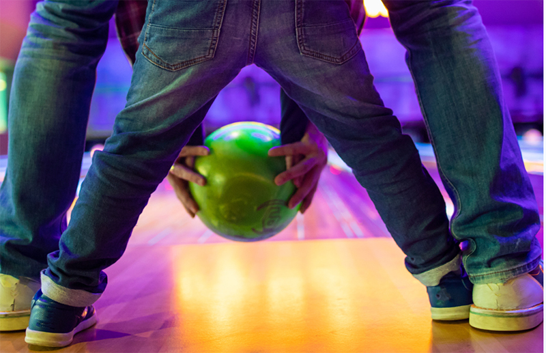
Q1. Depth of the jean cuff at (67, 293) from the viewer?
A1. 94.9 cm

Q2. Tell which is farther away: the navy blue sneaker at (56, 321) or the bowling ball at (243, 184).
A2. The bowling ball

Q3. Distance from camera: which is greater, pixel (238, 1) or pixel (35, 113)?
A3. Pixel (35, 113)

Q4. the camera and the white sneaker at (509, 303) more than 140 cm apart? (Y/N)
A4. N

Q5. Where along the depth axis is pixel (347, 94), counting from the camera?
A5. 95.6 cm

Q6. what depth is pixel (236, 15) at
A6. 92.3 cm

